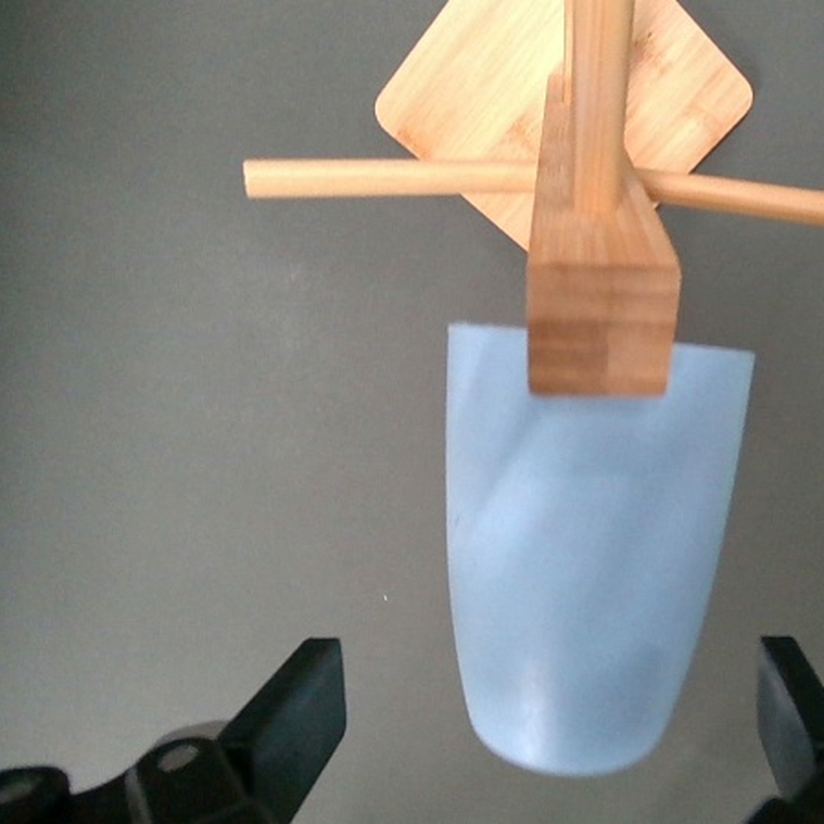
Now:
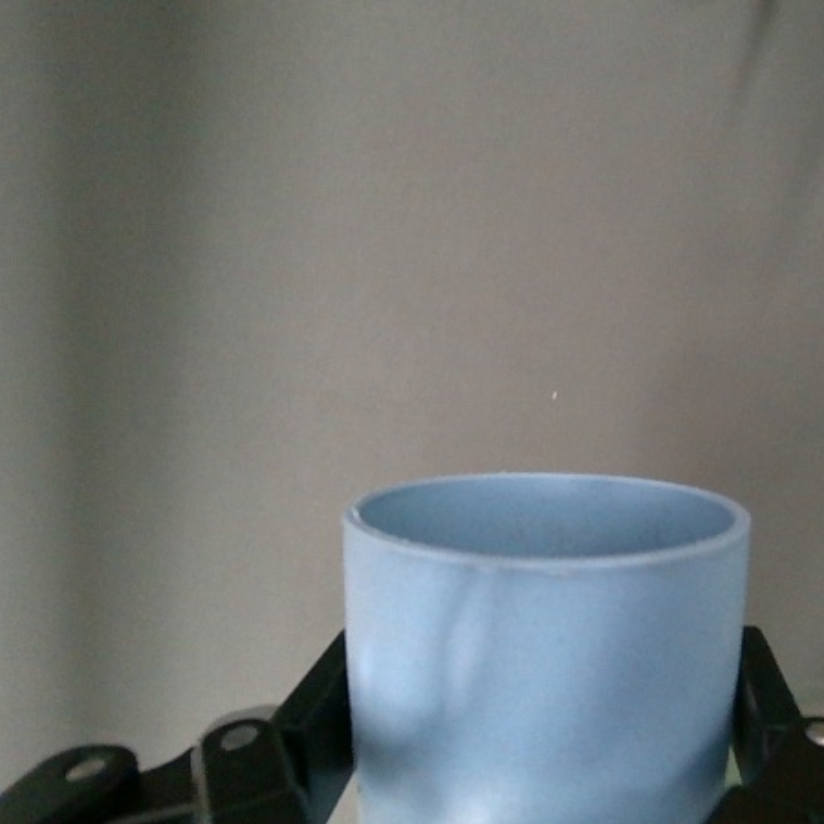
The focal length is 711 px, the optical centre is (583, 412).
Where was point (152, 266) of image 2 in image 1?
out of view
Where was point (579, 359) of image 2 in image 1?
[411, 574]
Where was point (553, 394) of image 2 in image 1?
[386, 600]
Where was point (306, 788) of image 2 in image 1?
on the gripper
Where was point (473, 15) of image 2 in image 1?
[306, 291]
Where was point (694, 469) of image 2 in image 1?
hidden
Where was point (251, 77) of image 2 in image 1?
[80, 320]
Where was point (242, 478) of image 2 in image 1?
[69, 651]
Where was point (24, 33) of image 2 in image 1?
out of view
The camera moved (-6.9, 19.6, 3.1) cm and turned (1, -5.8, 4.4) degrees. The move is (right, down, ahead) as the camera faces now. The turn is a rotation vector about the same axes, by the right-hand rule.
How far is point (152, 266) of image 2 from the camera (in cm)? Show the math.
Match in image 1: out of view, so can't triangulate
Depth by eye ≈ 53.6 cm
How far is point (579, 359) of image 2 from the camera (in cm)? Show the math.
Match in image 1: (411, 574)
Lens distortion: small
With the camera's turn undone = (411, 574) rotated by (-1, 5.8, -4.4) degrees = (498, 594)
Shift in y = 594 − 359 = 235 px
Pixels from centre = 594 − 412 = 182 px
Depth = (focal length × move down − pixels from centre × move ahead) / shift = (711 × 19.6 − 182 × 3.1) / 235 = (13935.6 − 564.2) / 235 = 13371.4 / 235 = 56.9 cm
